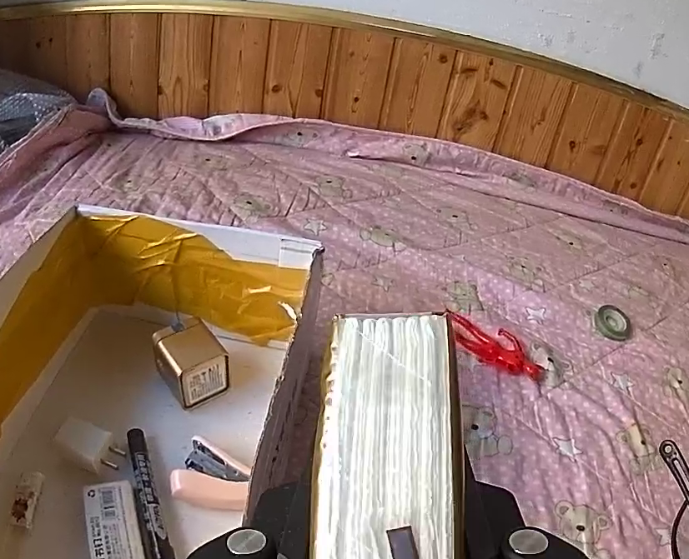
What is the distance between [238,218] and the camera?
61.7cm

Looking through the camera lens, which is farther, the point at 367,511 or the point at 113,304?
the point at 113,304

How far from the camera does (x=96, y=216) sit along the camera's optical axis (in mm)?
400

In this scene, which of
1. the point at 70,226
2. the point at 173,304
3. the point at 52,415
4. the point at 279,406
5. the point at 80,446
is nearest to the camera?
the point at 279,406

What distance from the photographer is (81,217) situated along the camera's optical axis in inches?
15.80

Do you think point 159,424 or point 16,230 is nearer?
point 159,424

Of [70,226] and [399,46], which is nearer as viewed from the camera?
[70,226]

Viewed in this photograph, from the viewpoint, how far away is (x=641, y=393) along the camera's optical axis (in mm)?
471

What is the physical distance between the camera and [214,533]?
0.314m

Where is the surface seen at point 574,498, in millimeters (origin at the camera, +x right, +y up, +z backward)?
(189, -181, -367)

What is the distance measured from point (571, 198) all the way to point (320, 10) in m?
0.494

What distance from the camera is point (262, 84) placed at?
0.748 m

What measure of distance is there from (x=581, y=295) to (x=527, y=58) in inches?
14.20

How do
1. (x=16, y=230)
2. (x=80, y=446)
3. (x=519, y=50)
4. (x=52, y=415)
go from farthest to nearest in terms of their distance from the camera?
(x=519, y=50) > (x=16, y=230) > (x=52, y=415) > (x=80, y=446)

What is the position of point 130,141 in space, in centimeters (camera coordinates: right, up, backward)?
(-34.0, 22.1, -74.2)

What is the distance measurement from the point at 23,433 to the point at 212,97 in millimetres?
592

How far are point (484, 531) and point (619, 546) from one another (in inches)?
14.33

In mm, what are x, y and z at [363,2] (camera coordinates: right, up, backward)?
(20, 402, -665)

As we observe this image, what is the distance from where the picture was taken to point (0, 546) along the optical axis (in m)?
0.265

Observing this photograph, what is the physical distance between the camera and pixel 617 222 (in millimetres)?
770

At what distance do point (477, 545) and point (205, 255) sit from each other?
37.2cm

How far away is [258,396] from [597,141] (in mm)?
657

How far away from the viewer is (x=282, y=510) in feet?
0.273
